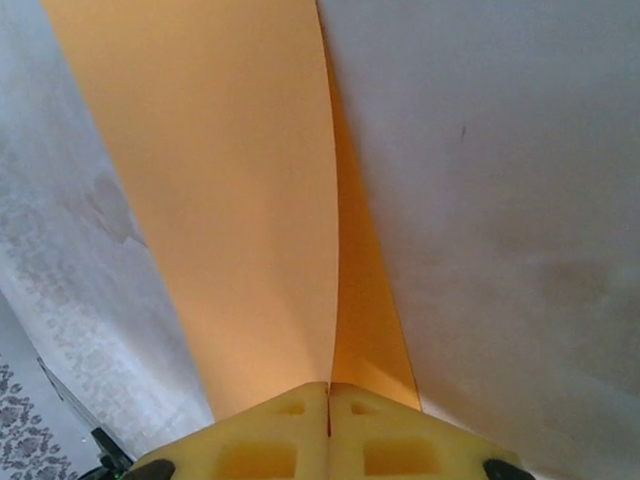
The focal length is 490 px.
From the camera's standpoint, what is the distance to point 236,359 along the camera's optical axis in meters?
0.15

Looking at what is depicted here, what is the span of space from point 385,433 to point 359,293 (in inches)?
1.10

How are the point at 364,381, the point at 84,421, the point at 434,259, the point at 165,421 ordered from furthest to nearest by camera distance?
the point at 84,421
the point at 165,421
the point at 364,381
the point at 434,259

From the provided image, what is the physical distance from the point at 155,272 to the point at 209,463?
0.11m

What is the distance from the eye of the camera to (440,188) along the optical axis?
6.9cm

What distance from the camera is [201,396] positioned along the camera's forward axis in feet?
0.67

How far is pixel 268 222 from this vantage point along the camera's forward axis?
10.3cm

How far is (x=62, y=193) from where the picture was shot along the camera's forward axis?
205 mm

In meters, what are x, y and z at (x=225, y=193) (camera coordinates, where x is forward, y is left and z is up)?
(0.109, 0.021, 0.011)

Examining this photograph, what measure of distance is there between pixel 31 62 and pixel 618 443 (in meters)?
0.19

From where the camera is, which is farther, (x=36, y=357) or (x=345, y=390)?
(x=36, y=357)

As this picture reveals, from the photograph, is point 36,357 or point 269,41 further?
point 36,357

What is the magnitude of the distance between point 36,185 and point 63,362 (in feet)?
1.06

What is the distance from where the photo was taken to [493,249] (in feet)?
0.22

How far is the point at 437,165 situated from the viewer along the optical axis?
67mm

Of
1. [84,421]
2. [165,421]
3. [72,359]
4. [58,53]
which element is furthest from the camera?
[84,421]

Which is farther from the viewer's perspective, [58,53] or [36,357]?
[36,357]

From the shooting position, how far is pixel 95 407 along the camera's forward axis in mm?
488

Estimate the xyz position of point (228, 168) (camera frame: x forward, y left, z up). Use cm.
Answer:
(10.4, 2.0, 1.5)

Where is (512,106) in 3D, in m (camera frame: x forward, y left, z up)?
(0.056, -0.022, 0.016)

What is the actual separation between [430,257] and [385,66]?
0.03 m

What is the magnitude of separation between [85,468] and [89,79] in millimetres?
815

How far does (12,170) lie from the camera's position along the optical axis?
0.827ft
